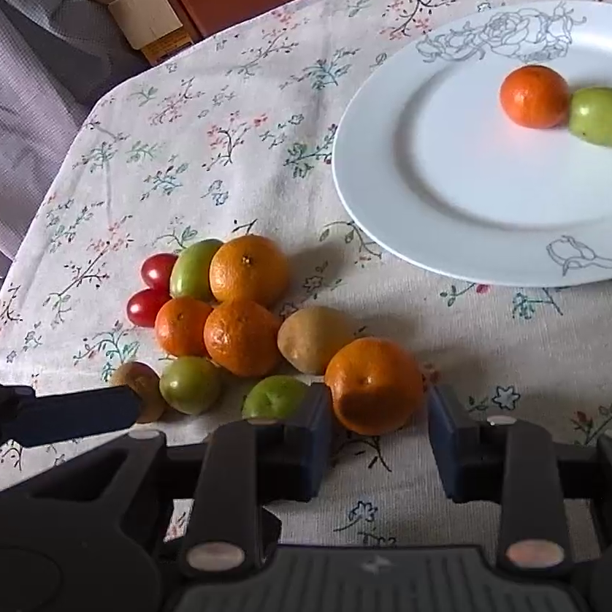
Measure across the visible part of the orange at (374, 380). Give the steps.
Actual size ≈ 3.3 cm
Edge pixels: (361, 337), (390, 432)
Size in pixels = √((390 − 361)² + (432 − 337)²) = 99 px
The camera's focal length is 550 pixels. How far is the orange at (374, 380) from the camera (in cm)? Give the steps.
Distance = focal length × actual size ÷ size in pixels = 550 × 3.3 ÷ 99 = 18.3 cm
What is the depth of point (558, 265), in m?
0.186
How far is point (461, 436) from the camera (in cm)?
10.2
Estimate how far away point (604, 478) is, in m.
0.079
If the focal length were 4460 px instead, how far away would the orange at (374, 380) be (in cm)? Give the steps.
Distance = focal length × actual size ÷ size in pixels = 4460 × 3.3 ÷ 99 = 148.7 cm
